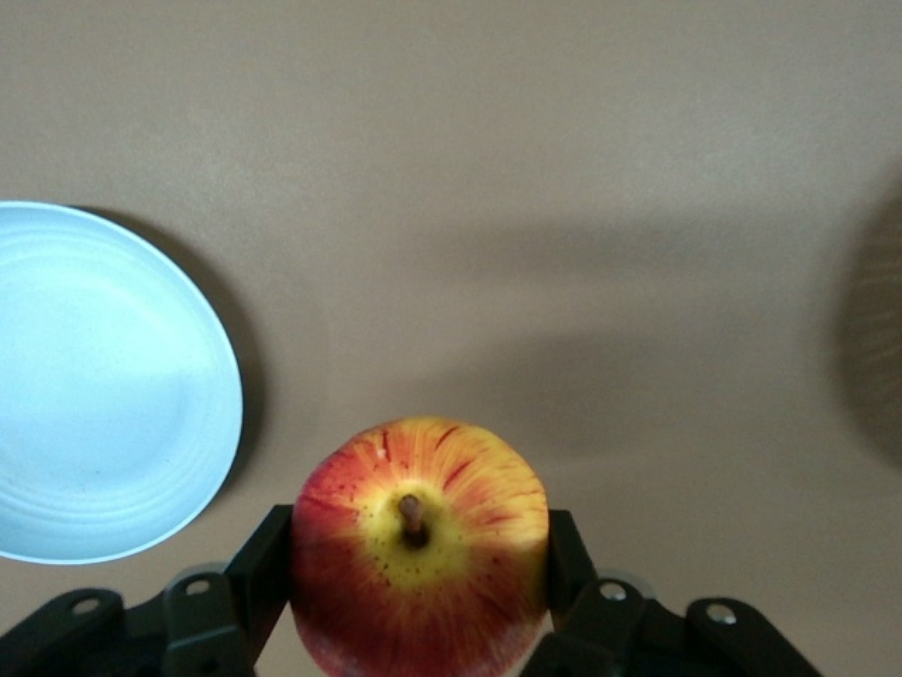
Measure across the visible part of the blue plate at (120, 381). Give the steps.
Real size: about 18.4 cm
Opposite edges: (121, 227), (121, 556)
Size in the image = 556 - 227 = 329 px
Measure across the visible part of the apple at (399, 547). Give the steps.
Real size: about 6.1 cm
Opposite edges: (292, 547), (546, 547)
Size in the image = 546 - 292 = 254 px
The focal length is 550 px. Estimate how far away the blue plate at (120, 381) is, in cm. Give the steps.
Depth = focal length * real size / size in the image = 550 * 18.4 / 329 = 30.8 cm
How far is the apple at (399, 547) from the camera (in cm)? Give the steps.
Depth = focal length * real size / size in the image = 550 * 6.1 / 254 = 13.2 cm
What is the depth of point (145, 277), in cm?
29.0
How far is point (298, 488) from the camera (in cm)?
33.4
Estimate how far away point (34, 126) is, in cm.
27.8
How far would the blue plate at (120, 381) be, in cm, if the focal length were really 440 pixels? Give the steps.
Depth = focal length * real size / size in the image = 440 * 18.4 / 329 = 24.6 cm
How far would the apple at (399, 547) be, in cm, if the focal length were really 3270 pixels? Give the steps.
Depth = focal length * real size / size in the image = 3270 * 6.1 / 254 = 78.5 cm
